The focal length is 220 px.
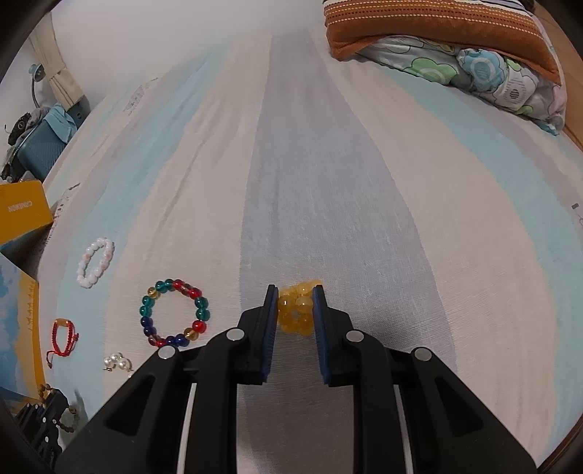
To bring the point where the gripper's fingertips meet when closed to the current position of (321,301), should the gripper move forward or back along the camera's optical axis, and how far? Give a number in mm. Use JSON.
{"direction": "back", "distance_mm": 27}

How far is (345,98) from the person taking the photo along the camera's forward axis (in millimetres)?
325

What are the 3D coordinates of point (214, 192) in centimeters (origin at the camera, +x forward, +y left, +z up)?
(22.5, 8.9, 4.9)

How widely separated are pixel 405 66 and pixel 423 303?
1.957 feet

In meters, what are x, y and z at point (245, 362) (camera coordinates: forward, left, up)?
(0.065, 0.017, -0.042)

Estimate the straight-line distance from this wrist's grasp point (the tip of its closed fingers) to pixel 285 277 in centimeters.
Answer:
3.7

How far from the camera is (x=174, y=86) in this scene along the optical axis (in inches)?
20.70

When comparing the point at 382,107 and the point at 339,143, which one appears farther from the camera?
the point at 382,107

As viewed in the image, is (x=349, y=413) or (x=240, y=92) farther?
(x=240, y=92)

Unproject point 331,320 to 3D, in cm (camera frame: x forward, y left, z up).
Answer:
(8.7, -1.4, -3.4)

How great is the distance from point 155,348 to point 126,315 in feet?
0.17

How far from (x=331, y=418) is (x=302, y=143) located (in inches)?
10.78

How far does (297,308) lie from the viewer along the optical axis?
117mm

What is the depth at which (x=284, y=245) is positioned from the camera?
0.589ft

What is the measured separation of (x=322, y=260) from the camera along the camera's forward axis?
16.9 centimetres

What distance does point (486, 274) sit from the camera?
140 mm

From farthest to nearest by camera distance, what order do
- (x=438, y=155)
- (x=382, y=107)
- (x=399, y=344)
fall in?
(x=382, y=107) → (x=438, y=155) → (x=399, y=344)

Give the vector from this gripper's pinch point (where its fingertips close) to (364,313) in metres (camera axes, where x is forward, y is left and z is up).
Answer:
(0.015, -0.045, -0.015)

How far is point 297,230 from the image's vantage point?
0.19 meters

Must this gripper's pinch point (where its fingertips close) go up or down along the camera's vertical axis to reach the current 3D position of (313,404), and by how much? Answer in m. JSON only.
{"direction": "down", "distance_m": 0.070}

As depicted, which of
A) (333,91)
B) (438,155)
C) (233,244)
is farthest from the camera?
(333,91)

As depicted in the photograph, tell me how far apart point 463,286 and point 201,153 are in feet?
1.11

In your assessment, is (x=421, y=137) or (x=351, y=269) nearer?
(x=351, y=269)

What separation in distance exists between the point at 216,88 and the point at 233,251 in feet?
1.57

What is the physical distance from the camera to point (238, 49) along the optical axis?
59.4 cm

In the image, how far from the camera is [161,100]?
48.1 cm

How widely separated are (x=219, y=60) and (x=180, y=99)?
0.28m
